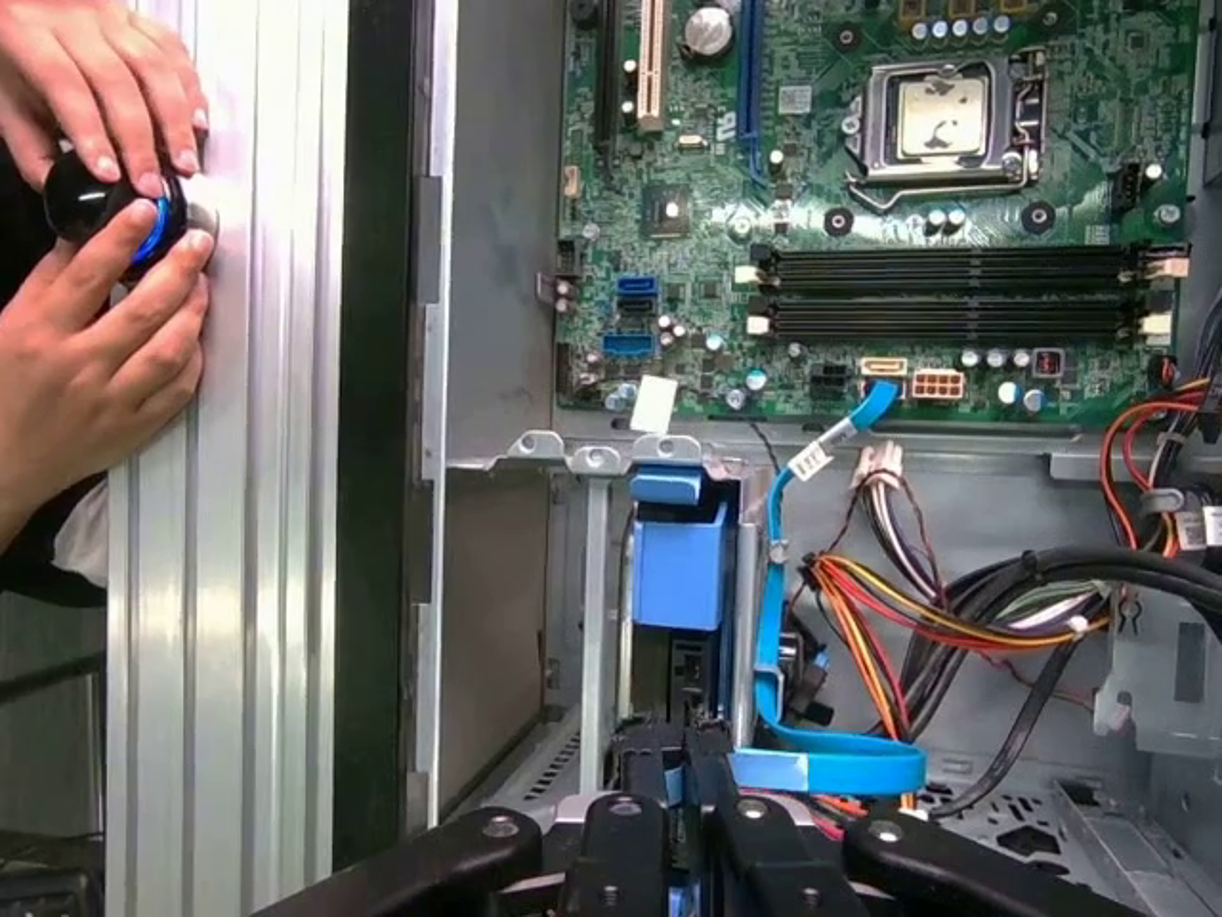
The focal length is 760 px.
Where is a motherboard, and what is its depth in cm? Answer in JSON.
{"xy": [825, 199], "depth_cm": 31.3}
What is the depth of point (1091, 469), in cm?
29.4
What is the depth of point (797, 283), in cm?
31.0
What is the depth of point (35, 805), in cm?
138.4
